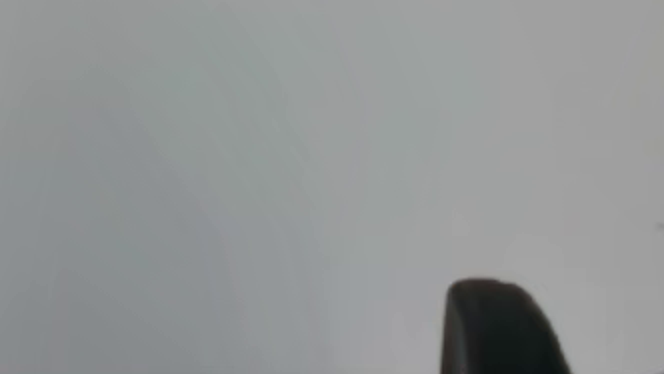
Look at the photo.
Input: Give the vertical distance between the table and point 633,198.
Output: 0.0 inches
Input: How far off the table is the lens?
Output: 19.0 inches
